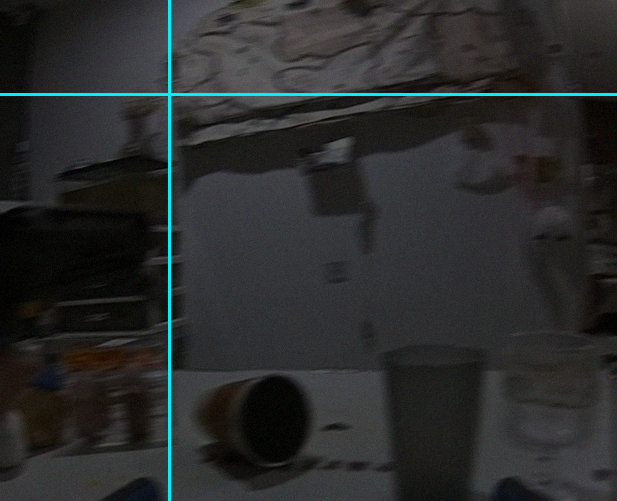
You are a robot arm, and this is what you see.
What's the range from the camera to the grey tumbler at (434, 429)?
Roughly 0.32 m
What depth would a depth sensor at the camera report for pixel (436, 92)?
Roughly 1.28 m
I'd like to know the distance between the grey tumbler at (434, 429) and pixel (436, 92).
Roughly 1.13 m
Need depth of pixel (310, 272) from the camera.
Roughly 1.41 m
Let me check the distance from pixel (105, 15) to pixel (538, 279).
Roughly 1.64 m
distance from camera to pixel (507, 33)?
Roughly 1.24 m
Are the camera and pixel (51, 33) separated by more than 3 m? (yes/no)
No
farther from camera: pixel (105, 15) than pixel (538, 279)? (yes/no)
Yes
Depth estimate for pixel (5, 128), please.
Roughly 1.58 m
